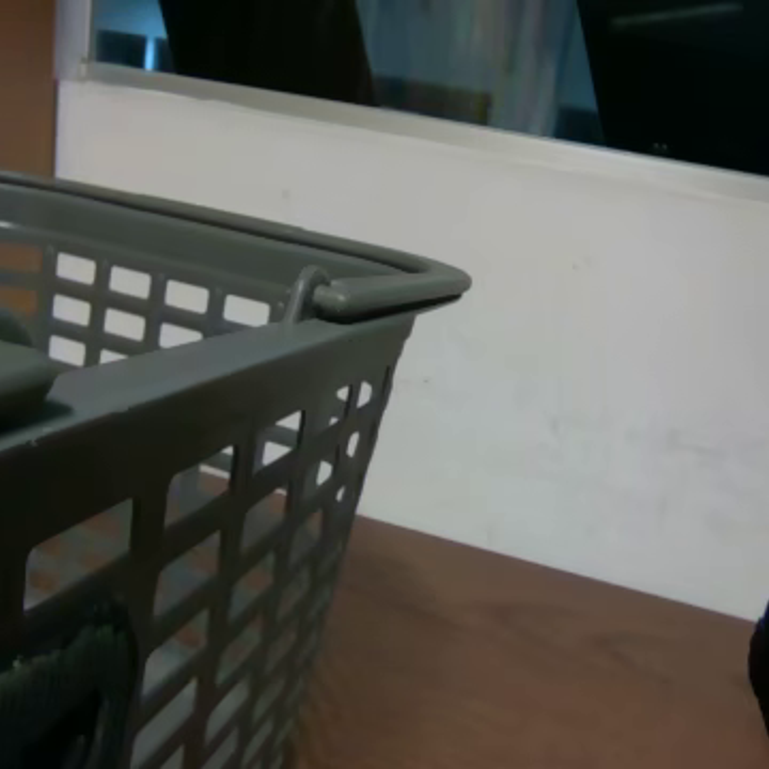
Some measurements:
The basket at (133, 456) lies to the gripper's left.
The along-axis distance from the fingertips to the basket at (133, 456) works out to 16 millimeters.
